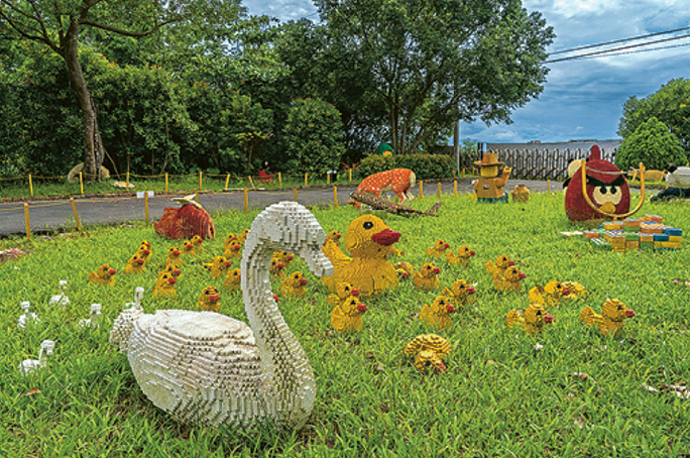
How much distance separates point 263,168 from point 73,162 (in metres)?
8.36

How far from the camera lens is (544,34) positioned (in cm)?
2079

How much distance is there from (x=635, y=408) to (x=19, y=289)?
5018mm

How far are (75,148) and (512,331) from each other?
1767 centimetres

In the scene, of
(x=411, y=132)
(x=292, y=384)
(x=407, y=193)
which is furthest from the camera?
(x=411, y=132)

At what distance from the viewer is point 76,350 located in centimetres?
270

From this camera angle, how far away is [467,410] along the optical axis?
88.7 inches

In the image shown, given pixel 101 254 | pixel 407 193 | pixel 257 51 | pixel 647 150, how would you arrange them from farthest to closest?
1. pixel 257 51
2. pixel 647 150
3. pixel 407 193
4. pixel 101 254

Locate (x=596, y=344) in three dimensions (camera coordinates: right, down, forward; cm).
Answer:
(177, 81, 295)

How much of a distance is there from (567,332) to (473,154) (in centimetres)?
2675

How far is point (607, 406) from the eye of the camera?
2.26 m

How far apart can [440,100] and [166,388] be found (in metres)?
22.2

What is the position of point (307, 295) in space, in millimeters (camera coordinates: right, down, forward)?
(-366, 634, 3963)

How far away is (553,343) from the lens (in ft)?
9.68

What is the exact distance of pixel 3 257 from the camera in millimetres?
5038

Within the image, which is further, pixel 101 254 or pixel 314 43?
pixel 314 43

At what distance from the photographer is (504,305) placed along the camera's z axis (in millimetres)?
3619

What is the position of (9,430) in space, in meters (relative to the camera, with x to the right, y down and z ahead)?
(-1.67, 1.00, 2.03)

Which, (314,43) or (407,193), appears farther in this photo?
(314,43)

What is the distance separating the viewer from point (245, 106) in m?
18.9

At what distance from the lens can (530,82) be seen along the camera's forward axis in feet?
66.3

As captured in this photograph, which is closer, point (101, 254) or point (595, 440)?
point (595, 440)

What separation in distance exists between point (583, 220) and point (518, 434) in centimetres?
610
